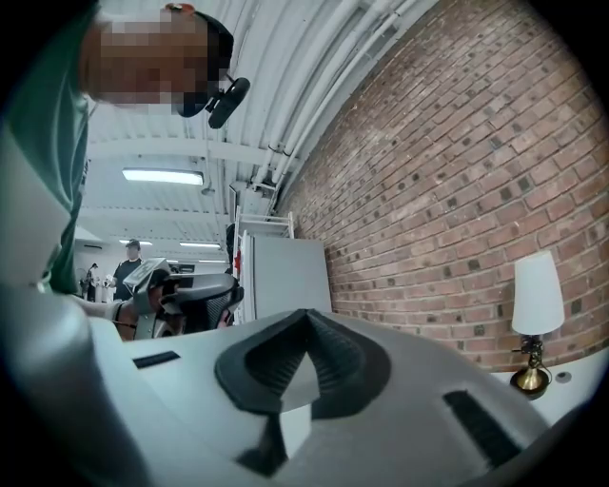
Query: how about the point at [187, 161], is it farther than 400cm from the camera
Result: No.
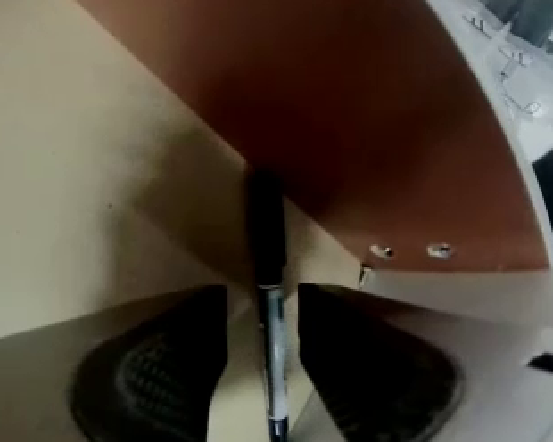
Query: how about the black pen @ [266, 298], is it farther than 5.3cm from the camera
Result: Yes.
